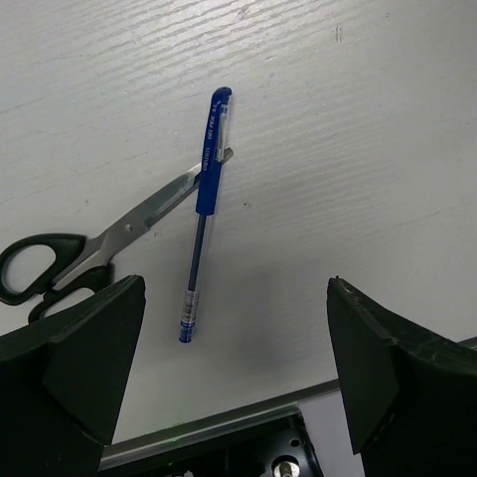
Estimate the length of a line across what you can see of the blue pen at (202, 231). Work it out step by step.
Actual span ≈ 14.8 cm
Edges: (188, 342), (221, 87)
Span in pixels = sqrt((221 - 188)^2 + (342 - 87)^2) = 257 px
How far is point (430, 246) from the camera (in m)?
0.234
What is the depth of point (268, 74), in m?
0.199
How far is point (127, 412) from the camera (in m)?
0.265
